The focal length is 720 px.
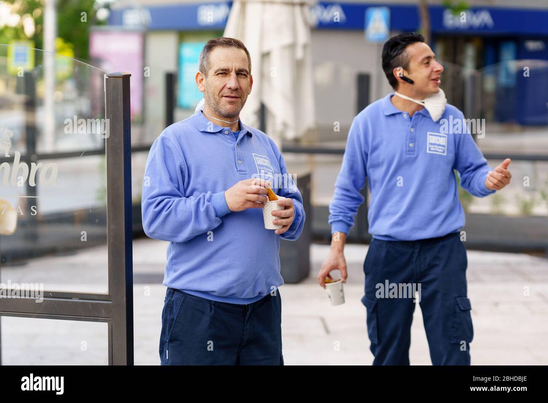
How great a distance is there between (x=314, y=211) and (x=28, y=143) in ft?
13.6

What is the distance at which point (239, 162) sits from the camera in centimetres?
272

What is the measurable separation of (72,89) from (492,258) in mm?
4718

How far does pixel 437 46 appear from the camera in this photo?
26750 mm

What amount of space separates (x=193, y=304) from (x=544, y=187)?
22.3 feet

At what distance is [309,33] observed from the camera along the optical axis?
706cm

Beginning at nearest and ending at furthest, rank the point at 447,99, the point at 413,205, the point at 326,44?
the point at 413,205 < the point at 447,99 < the point at 326,44

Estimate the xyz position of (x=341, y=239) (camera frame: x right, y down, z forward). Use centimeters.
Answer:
(35, 20, 374)

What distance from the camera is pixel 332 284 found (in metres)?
3.53

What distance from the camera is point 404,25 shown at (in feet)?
80.2

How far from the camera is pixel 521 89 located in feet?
29.6

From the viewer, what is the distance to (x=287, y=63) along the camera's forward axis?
6.70 meters

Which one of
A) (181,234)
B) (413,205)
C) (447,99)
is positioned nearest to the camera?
(181,234)

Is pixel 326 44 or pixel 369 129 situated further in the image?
pixel 326 44

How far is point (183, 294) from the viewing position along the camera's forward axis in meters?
2.69

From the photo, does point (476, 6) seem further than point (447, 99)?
Yes

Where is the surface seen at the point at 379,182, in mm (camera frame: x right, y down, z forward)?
(545, -97, 3703)

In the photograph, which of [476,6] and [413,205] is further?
[476,6]

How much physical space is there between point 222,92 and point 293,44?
170 inches

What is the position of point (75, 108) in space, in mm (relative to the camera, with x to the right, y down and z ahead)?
(-1943, -909, 7016)

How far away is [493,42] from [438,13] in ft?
12.3

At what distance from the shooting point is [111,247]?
2.74 metres

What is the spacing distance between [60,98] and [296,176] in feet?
10.3
